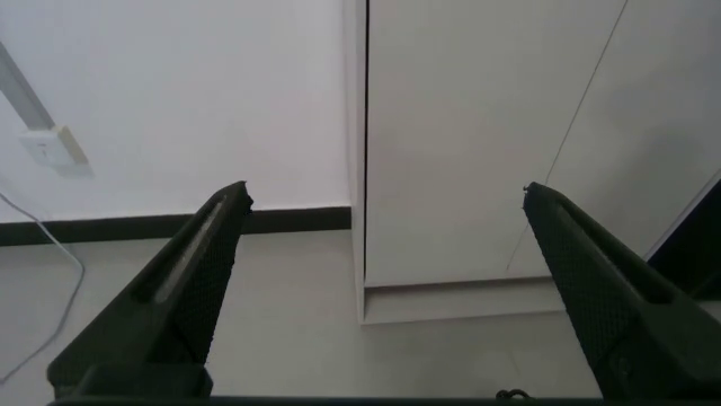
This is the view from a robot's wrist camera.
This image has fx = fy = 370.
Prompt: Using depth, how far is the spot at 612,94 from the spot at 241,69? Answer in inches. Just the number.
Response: 19.5

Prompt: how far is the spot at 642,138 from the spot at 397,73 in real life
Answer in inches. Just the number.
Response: 11.8

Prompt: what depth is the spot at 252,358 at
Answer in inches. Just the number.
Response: 23.9

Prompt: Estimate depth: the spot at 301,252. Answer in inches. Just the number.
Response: 30.0

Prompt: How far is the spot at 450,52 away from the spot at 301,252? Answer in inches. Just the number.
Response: 20.8

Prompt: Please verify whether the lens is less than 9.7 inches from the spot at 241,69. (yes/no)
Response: No.

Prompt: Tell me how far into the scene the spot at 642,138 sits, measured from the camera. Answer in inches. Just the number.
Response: 16.3

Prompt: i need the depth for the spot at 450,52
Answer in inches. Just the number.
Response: 13.0

